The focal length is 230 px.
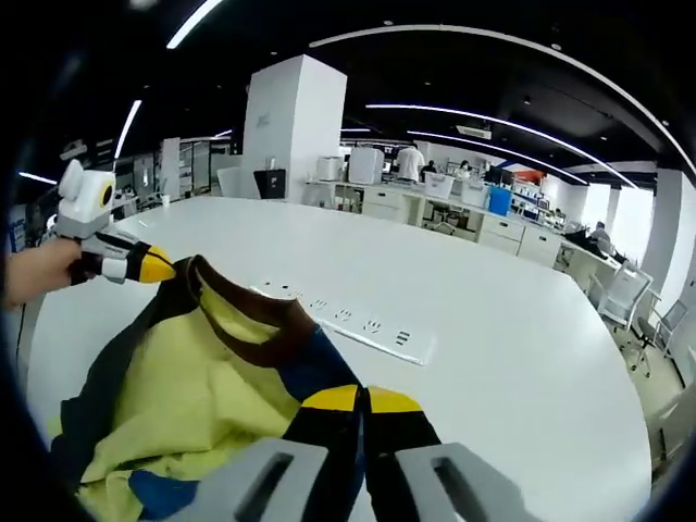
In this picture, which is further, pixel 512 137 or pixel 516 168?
pixel 516 168

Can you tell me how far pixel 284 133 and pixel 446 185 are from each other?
194.6 centimetres

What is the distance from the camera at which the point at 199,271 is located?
0.167 meters

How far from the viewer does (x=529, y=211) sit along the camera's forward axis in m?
3.840

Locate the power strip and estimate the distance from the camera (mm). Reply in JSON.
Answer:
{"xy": [348, 324], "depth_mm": 294}

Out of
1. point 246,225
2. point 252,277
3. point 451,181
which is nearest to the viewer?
point 252,277

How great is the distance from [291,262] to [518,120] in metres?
5.225

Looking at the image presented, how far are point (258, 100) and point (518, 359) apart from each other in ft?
11.565

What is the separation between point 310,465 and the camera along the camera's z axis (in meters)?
0.047

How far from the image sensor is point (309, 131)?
2401mm

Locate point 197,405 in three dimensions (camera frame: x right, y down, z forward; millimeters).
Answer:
(-147, 114, 145)

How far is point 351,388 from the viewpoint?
0.102 metres

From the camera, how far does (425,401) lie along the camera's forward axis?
0.194 metres

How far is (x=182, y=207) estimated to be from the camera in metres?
1.027

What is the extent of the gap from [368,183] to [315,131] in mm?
1209

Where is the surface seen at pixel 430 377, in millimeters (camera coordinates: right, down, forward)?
(76, 107, 222)

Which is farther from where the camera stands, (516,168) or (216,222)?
(516,168)

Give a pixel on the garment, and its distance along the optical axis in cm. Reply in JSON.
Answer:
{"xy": [185, 386], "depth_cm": 15.5}

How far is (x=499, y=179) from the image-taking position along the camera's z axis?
14.139 ft
